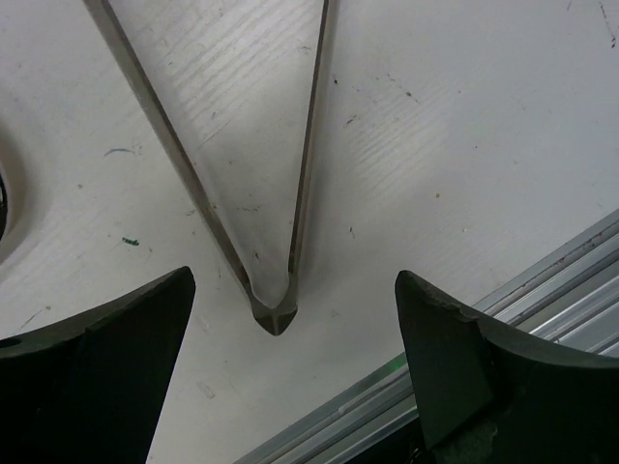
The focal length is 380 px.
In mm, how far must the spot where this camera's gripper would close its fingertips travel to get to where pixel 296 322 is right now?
73

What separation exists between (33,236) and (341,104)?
0.164m

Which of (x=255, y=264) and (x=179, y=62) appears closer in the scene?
(x=179, y=62)

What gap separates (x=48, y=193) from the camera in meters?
0.179

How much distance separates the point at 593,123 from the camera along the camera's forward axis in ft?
0.607

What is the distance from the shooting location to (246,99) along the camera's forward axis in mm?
169

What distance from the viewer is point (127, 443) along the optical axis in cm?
9.9

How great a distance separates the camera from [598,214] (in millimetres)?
204

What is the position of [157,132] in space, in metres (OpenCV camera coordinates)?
(-0.070, -0.048, 0.172)

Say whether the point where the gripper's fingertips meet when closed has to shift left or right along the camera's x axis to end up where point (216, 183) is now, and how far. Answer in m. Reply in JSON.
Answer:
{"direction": "left", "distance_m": 0.039}

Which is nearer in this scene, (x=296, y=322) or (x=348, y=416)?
(x=296, y=322)

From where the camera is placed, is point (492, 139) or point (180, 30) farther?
point (492, 139)

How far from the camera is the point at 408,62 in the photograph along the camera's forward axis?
6.63 inches

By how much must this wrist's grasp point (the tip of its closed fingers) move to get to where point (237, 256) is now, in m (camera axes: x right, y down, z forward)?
(-0.031, -0.007, 0.048)

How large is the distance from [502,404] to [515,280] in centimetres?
16.7

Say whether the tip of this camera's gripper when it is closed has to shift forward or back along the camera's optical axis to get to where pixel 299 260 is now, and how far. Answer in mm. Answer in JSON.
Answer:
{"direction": "forward", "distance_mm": 52}

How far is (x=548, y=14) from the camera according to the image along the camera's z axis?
6.51 inches

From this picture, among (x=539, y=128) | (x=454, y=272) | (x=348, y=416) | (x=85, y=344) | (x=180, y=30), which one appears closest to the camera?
(x=85, y=344)

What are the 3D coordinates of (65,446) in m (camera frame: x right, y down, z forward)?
(-0.049, 0.042, 0.075)

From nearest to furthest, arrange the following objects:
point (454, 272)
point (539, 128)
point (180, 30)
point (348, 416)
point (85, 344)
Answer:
point (85, 344) → point (180, 30) → point (539, 128) → point (454, 272) → point (348, 416)

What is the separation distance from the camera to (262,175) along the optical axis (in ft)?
0.600

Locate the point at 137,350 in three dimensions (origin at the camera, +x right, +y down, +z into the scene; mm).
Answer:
(-48, 31, 104)

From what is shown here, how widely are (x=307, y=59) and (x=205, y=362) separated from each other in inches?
6.79

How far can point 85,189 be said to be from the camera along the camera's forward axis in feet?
0.588

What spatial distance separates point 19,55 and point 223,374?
0.609 ft

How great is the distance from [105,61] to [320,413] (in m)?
0.226

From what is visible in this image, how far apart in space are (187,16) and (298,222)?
0.337 feet
